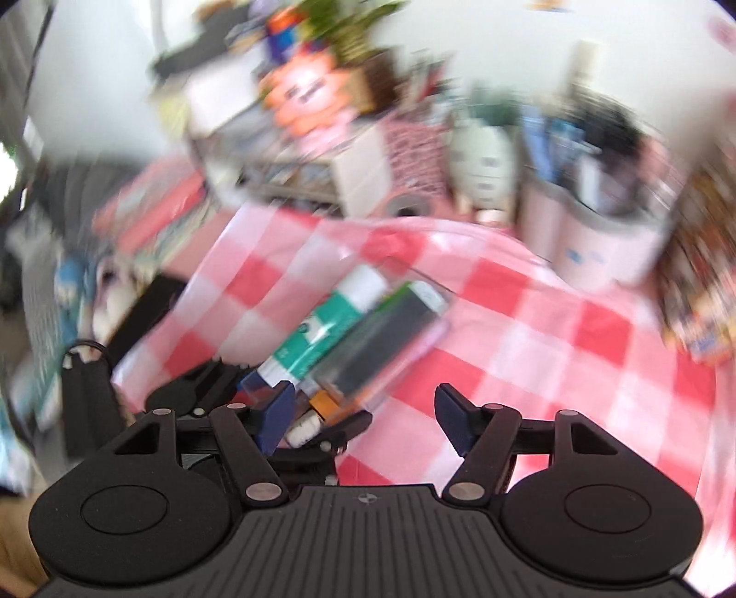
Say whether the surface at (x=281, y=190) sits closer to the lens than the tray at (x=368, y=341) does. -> no
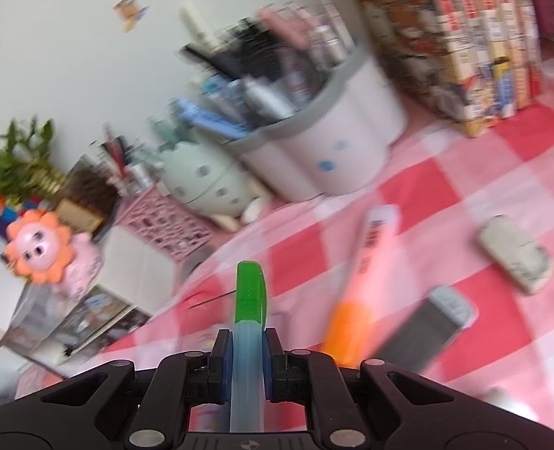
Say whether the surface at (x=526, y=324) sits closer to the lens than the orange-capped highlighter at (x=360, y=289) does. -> yes
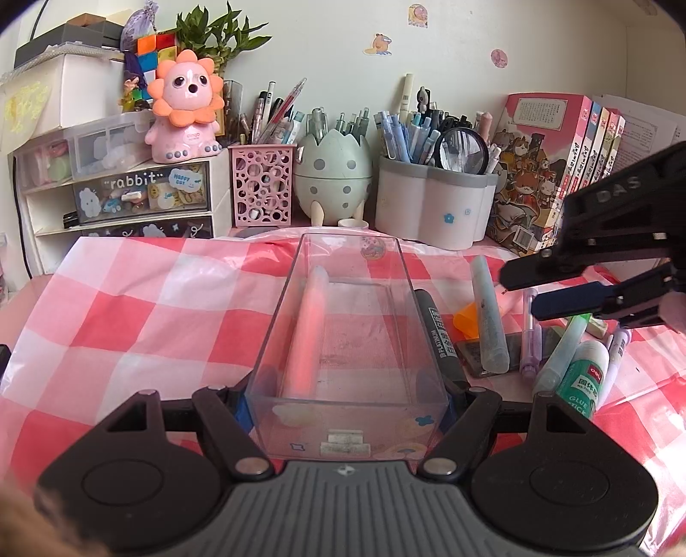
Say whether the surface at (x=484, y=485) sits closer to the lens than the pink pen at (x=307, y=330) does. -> yes
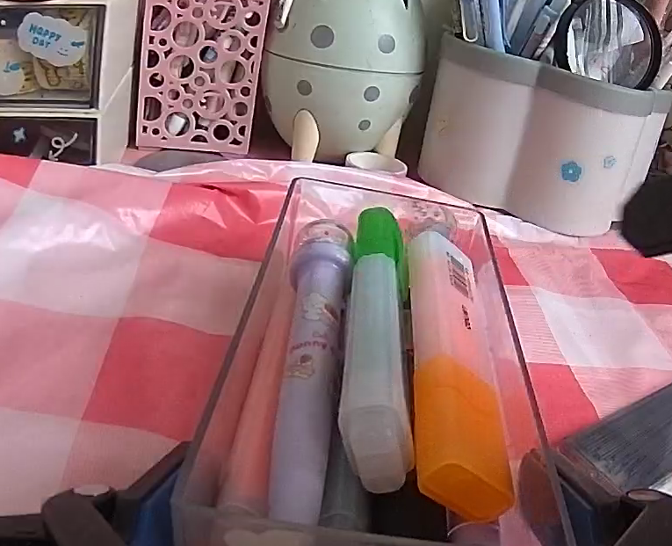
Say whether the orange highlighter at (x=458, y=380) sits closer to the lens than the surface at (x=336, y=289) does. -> yes
